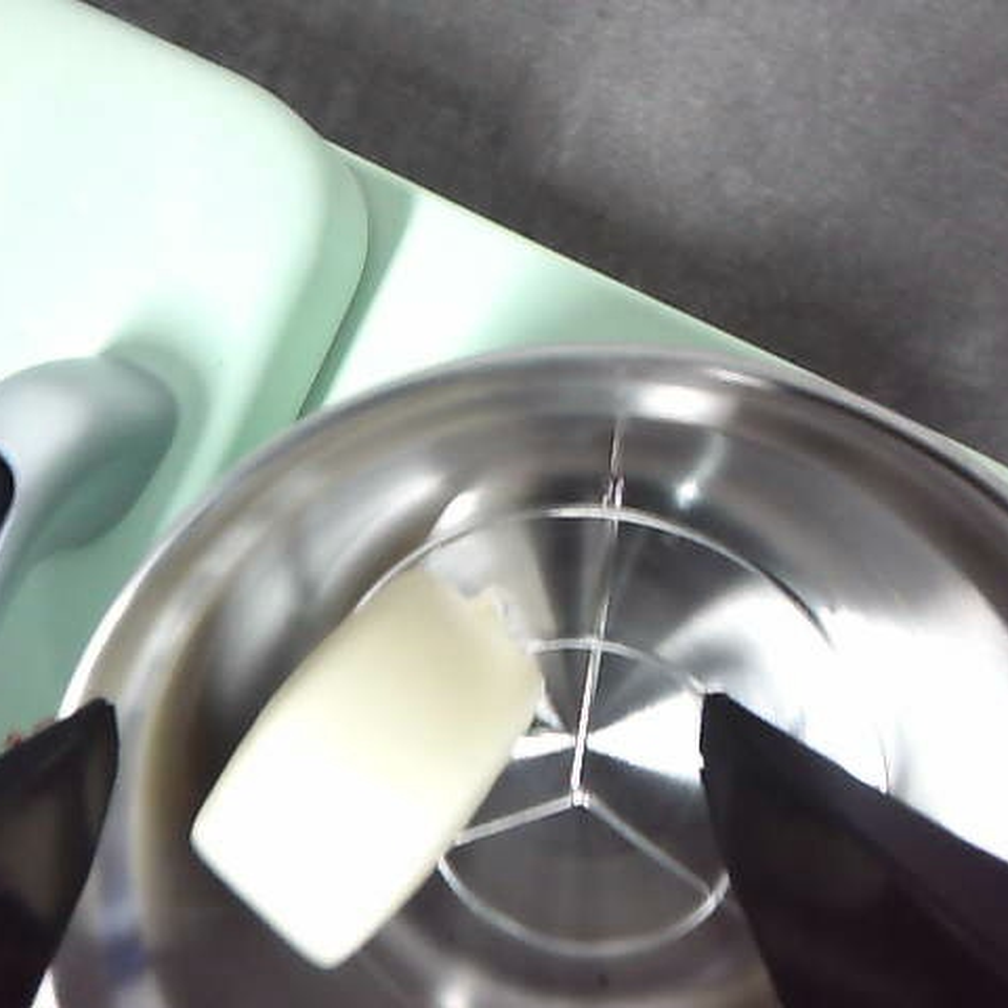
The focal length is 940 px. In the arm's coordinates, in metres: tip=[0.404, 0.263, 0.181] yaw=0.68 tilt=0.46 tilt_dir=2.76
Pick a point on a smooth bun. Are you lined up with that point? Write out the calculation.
Smooth bun: pixel (368, 769)
Spot straight below the gripper: (442, 703)
Error right in the picture ~ -0.010 m
Error up in the picture ~ -0.009 m
Picture right, in the arm's axes = (cos(yaw), sin(yaw)) = (cos(0.68), sin(0.68)) = (0.778, 0.629)
Picture up, in the arm's axes = (-sin(yaw), cos(yaw)) = (-0.629, 0.778)
Move = error right * picture right + error up * picture up = -0.010 * (0.778, 0.629) + (-0.009) * (-0.629, 0.778) = (-0.002, -0.013) m
Target = tip + move = (0.404, 0.263) + (-0.002, -0.013) = (0.402, 0.250) m
Length of the move = sqrt((-0.002)**2 + (-0.013)**2) = 0.013 m
Lined up (within 0.02 m)? 0.013 < 0.02, so yes
